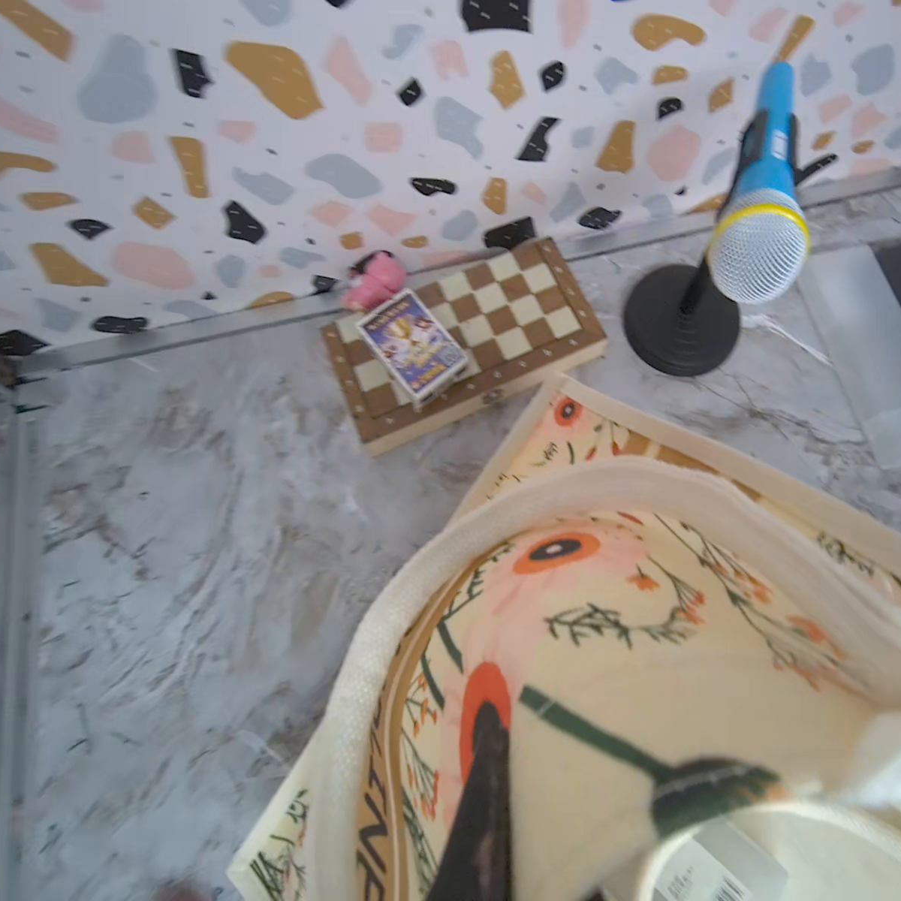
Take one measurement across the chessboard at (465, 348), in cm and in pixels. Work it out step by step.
True size ≈ 12.4 cm
Opposite edges: (436, 281), (489, 403)
Size in the image = sqrt((489 - 436)^2 + (403 - 281)^2) = 133 px
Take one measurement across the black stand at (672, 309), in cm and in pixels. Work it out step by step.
True size ≈ 11.2 cm
Opposite edges: (647, 273), (713, 368)
Size in the image = sqrt((713 - 647)^2 + (368 - 273)^2) = 116 px
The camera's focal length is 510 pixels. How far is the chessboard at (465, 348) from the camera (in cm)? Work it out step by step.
Distance from the camera = focal length * true size / size in the image = 510 * 12.4 / 133 = 47.5 cm
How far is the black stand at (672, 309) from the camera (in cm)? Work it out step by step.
Distance from the camera = focal length * true size / size in the image = 510 * 11.2 / 116 = 49.2 cm
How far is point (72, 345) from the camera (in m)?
0.497
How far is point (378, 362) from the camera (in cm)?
45.0
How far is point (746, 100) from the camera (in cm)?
46.8
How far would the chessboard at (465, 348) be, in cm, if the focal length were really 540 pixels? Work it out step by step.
Distance from the camera = focal length * true size / size in the image = 540 * 12.4 / 133 = 50.3 cm
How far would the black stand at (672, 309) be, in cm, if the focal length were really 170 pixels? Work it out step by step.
Distance from the camera = focal length * true size / size in the image = 170 * 11.2 / 116 = 16.4 cm
